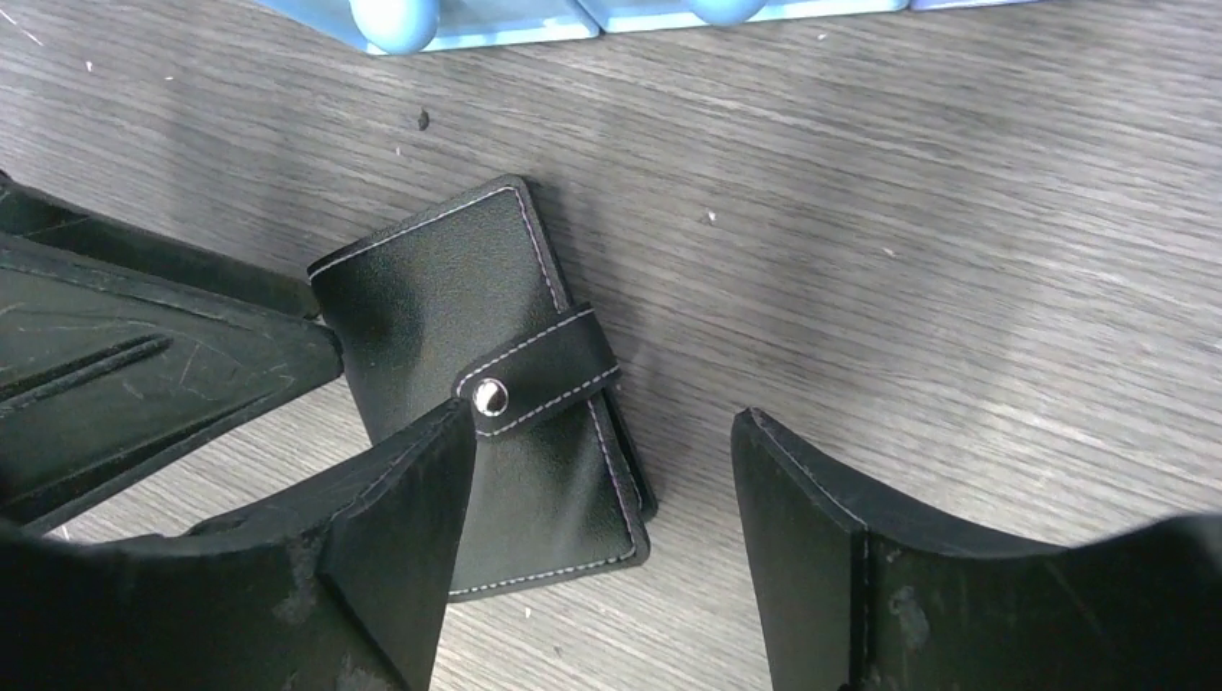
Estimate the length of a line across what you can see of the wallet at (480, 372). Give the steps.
Real span ≈ 10.2 cm
Endpoints: (411, 218), (573, 576)
Span in the image = √((573 − 411)² + (576 − 218)²) = 393 px
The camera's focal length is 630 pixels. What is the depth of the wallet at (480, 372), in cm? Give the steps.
Distance from the camera = focal length × real span / span in the image = 630 × 10.2 / 393 = 16.4 cm
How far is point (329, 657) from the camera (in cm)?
7.4
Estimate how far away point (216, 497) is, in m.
0.223
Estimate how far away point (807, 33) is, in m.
0.151
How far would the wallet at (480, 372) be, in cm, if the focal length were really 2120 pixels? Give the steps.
Distance from the camera = focal length × real span / span in the image = 2120 × 10.2 / 393 = 55.0 cm
